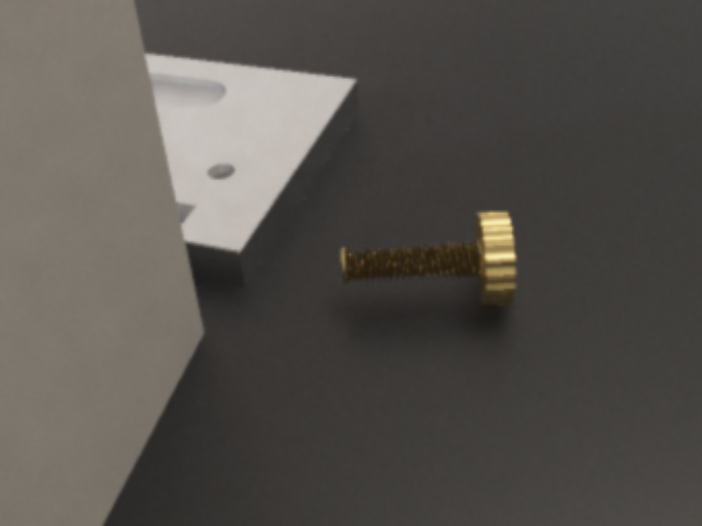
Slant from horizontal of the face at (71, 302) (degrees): 90 degrees
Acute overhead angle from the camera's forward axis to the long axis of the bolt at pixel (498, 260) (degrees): 88 degrees
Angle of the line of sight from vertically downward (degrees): 50 degrees
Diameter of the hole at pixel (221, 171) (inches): 0.4in
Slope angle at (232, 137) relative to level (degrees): 0 degrees
